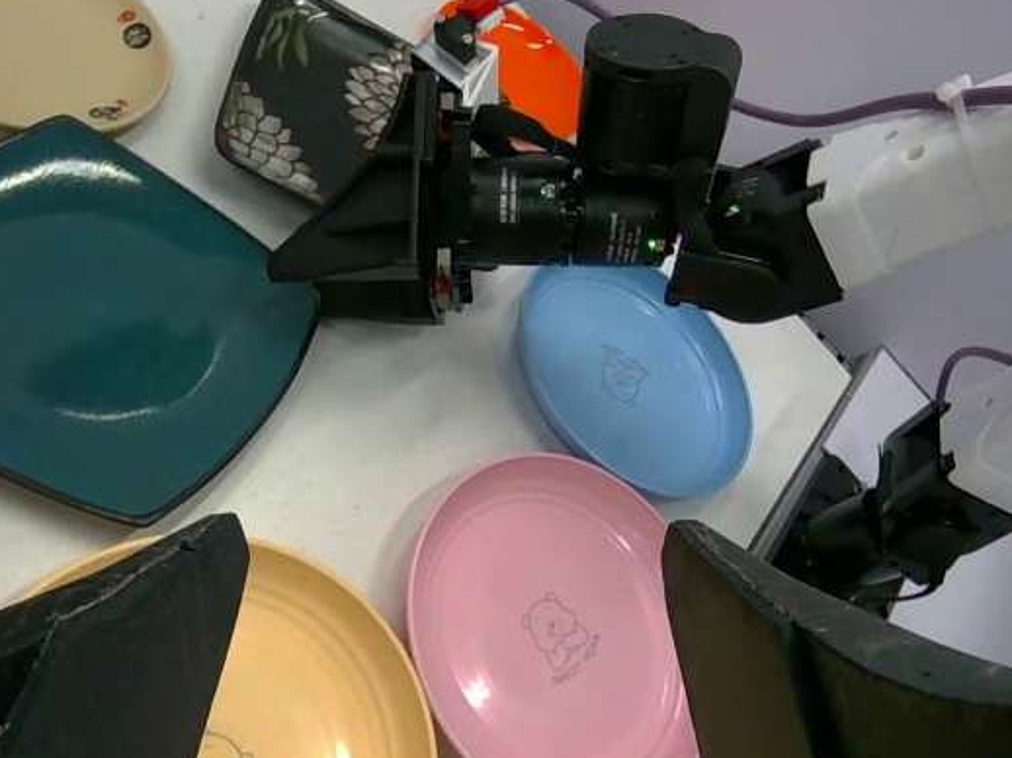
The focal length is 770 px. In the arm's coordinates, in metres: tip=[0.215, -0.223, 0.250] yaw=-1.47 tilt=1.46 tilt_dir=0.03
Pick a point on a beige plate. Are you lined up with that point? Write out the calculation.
Beige plate: at (20, 49)
Where the gripper would land if lowered straight down: (207, 739)
Offset right in the image ≈ -0.171 m
Offset up in the image ≈ 0.348 m
Image right, in the arm's axes = (cos(yaw), sin(yaw)) = (cos(-1.47), sin(-1.47)) = (0.101, -0.995)
Image up, in the arm's axes = (-sin(yaw), cos(yaw)) = (0.995, 0.101)
Move = offset right × image right + offset up × image up = -0.171 × (0.101, -0.995) + 0.348 × (0.995, 0.101) = (0.329, 0.205) m
New position = tip + move = (0.215, -0.223) + (0.329, 0.205) = (0.544, -0.018) m
Distance to move = √(0.329² + 0.205²) = 0.388 m
Lined up (within 0.02 m)? 0.388 ≥ 0.02, so no
